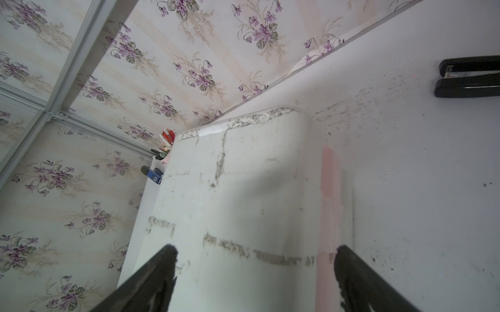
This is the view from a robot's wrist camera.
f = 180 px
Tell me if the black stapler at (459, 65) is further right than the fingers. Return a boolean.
True
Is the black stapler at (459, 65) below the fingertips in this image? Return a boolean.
False.
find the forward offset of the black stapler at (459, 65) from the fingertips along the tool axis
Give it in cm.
About 22.5 cm.
